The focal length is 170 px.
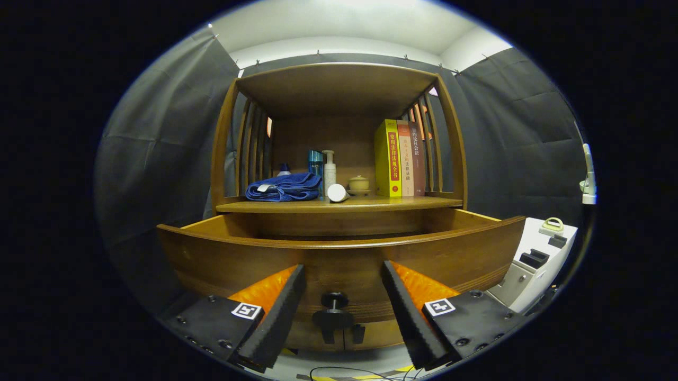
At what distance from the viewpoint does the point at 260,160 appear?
1.829 ft

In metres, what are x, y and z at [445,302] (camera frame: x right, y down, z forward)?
(0.056, 0.066, 0.065)

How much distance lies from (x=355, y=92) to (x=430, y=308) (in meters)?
0.614

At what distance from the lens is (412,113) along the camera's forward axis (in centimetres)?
57.2

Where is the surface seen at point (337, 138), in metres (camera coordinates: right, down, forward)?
(-0.022, -0.277, 0.677)

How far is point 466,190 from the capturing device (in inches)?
12.49

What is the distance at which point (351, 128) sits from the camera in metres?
0.675

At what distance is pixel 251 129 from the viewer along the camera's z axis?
466 millimetres

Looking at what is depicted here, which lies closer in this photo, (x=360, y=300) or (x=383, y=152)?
(x=360, y=300)

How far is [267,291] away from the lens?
9.5 cm

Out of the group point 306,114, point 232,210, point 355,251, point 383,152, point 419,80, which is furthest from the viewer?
point 306,114

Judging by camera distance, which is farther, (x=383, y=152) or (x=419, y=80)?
(x=383, y=152)

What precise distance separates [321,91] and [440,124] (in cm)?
94.3

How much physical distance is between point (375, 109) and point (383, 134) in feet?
0.580

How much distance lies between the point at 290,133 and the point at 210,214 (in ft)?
2.246

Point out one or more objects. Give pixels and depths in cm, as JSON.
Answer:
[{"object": "cabinet", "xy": [339, 159], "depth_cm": 68.2}, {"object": "countertop", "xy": [342, 207], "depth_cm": 32.0}, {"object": "folded towel", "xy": [283, 188], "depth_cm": 40.8}, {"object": "drawer", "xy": [339, 259], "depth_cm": 14.8}]

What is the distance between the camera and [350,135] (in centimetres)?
67.7

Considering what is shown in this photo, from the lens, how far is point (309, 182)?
1.618ft
